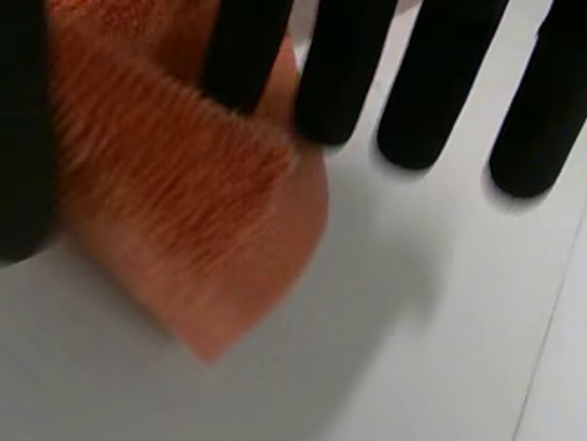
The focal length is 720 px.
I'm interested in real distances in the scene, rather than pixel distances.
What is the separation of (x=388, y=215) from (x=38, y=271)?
0.102 m

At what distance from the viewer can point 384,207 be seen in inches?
7.79

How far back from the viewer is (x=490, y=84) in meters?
0.300

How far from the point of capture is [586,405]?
19.6 centimetres

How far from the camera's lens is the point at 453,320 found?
18.5 cm

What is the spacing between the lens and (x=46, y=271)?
0.124 meters

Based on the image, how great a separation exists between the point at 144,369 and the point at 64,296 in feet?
0.062

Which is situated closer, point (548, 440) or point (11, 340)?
point (11, 340)

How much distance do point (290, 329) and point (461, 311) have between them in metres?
0.059

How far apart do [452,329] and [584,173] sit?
152 mm

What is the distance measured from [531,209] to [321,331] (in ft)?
0.408

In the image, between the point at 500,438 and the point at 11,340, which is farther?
the point at 500,438

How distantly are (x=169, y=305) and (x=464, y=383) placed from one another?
8.3cm

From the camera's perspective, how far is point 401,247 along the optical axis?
19.1cm

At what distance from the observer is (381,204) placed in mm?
199

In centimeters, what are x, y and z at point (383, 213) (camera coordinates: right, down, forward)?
(2.4, -0.2, 19.6)

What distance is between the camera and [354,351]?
0.515 feet

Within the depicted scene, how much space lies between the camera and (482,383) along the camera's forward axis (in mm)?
176

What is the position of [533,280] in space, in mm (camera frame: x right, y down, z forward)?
(74, 19, 221)

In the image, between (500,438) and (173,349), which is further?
(500,438)

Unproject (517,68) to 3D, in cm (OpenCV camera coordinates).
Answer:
(10.3, -7.0, 33.5)
